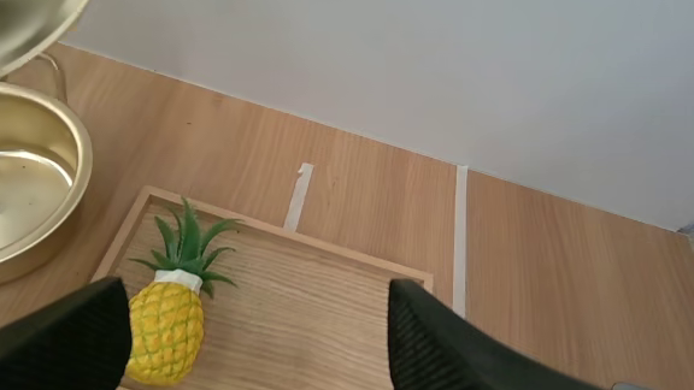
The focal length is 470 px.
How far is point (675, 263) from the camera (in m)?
0.492
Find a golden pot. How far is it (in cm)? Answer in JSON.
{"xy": [7, 151], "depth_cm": 39.8}
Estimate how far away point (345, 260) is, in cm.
40.1
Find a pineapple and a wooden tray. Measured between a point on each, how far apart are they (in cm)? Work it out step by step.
Pineapple: at (165, 311), depth ≈ 30.0 cm
Wooden tray: at (288, 377), depth ≈ 34.5 cm
Difference in the image plane ≈ 9.9 cm
Depth difference = 34.5 - 30.0 = 4.5 cm
Distance = √(difference in the image plane² + depth difference²) = √(9.9² + 4.5²) = 10.9 cm
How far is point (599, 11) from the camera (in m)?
0.344
